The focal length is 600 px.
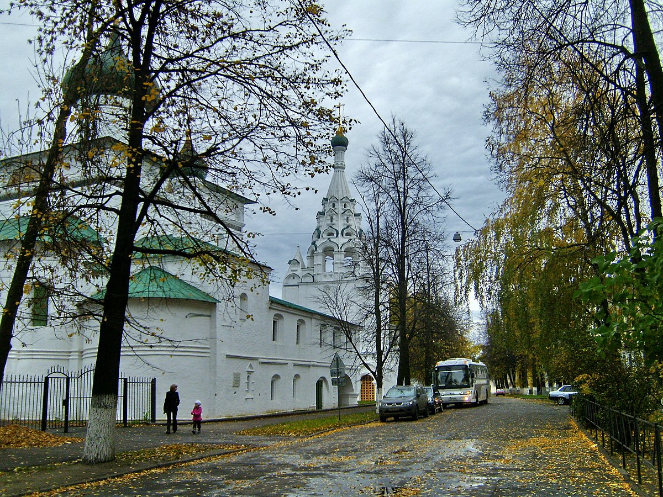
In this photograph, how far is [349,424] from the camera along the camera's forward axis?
1029 inches

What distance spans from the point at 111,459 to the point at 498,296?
14.1 metres

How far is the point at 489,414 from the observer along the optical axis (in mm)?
31438

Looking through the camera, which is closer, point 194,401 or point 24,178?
point 24,178

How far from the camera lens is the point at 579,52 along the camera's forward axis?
10.4 m

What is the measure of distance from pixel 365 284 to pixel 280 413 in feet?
33.5

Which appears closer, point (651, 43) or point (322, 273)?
point (651, 43)

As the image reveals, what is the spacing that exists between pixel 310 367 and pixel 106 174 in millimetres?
30014

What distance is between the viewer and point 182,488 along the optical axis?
406 inches

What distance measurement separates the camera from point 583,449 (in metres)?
15.2

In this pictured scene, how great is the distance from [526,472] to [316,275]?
170ft

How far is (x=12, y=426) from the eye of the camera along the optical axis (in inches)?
763

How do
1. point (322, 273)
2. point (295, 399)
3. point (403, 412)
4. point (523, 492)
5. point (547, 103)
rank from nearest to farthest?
point (523, 492) < point (547, 103) < point (403, 412) < point (295, 399) < point (322, 273)

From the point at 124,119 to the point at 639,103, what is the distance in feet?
33.3

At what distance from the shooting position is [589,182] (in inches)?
513

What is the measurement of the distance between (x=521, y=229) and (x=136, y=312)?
63.0 feet

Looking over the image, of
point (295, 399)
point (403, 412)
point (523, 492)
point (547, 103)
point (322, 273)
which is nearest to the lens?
point (523, 492)

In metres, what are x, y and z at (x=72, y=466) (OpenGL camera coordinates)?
(-5.50, -4.63, -12.62)

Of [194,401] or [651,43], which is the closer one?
[651,43]

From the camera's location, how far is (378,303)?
110 feet

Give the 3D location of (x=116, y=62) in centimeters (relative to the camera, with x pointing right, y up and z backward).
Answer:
(-487, 420, -1346)

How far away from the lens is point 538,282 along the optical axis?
61.3ft

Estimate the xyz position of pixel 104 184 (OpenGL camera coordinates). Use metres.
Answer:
(-5.23, 1.48, -13.69)
